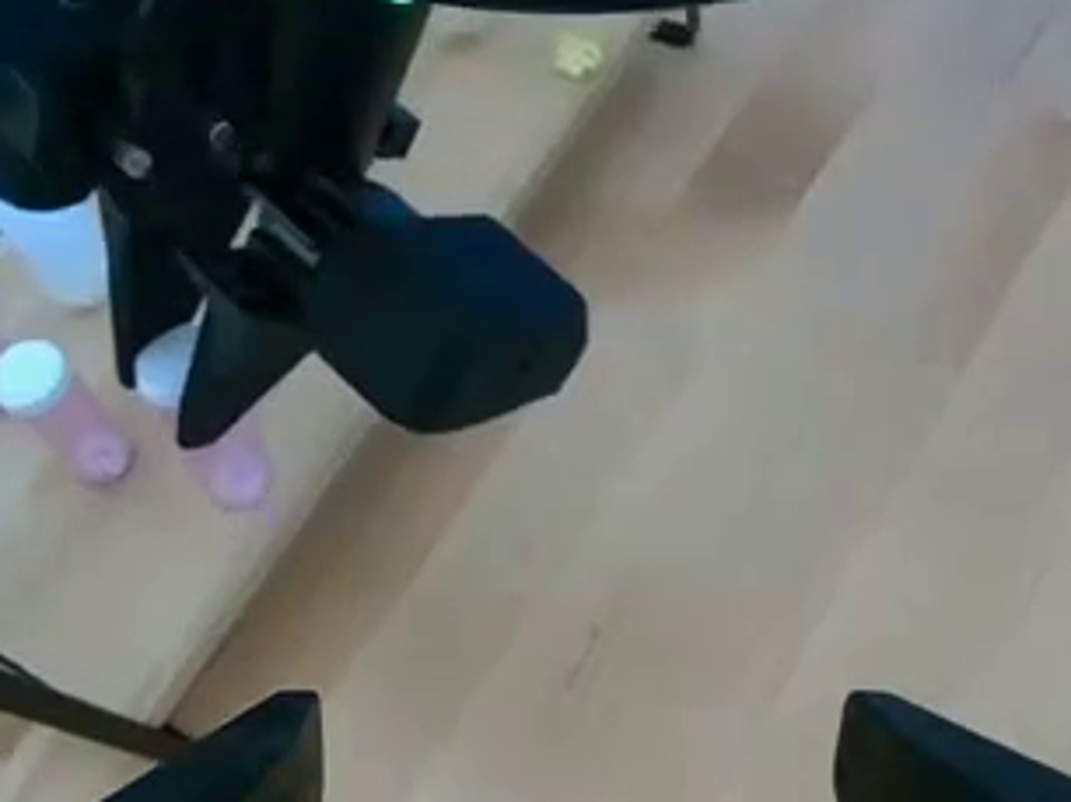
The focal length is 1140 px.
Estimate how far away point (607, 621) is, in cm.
42.5
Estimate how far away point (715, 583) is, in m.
0.42
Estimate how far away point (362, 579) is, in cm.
44.8
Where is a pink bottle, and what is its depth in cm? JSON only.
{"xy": [36, 393], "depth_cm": 37.6}
